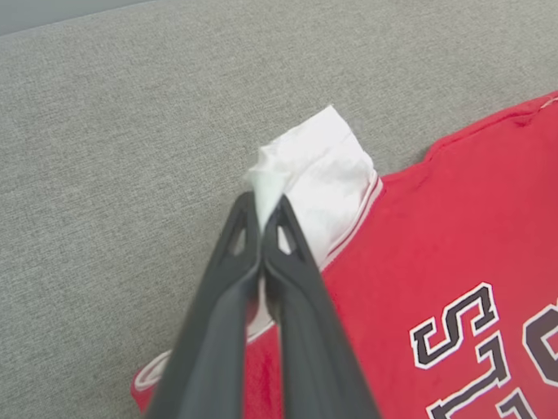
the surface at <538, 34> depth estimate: 39 cm
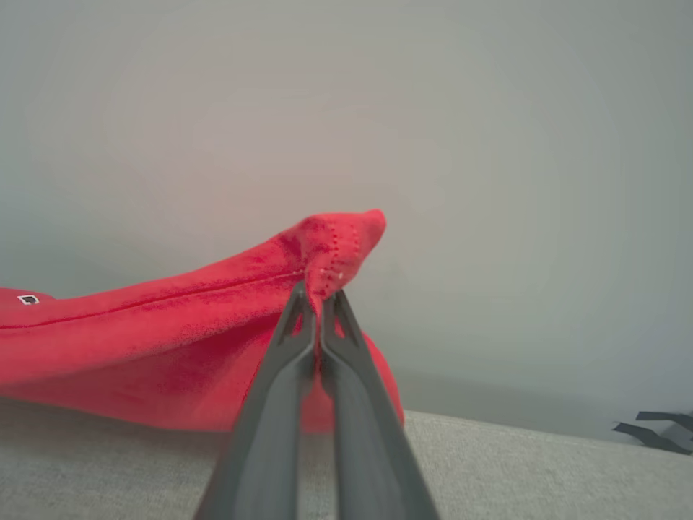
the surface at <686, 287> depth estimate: 35 cm
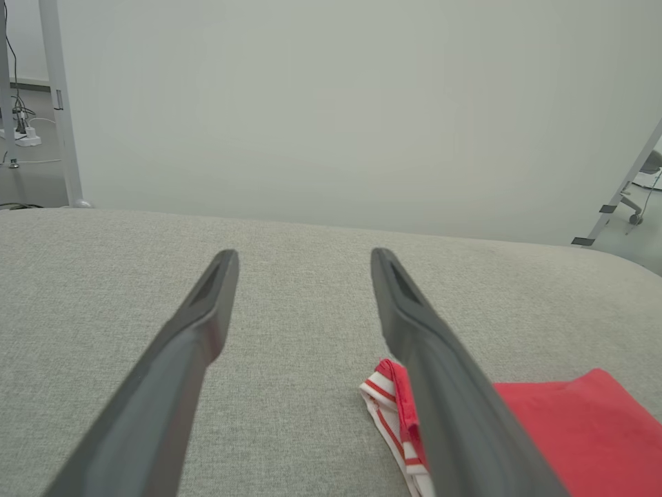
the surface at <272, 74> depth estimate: 57 cm
